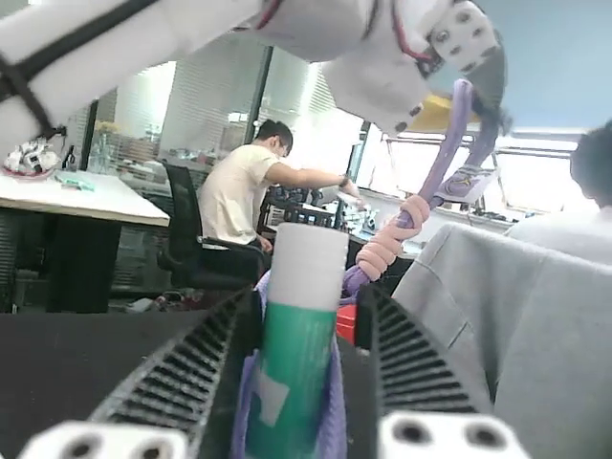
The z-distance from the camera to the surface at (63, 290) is 1.50 m.
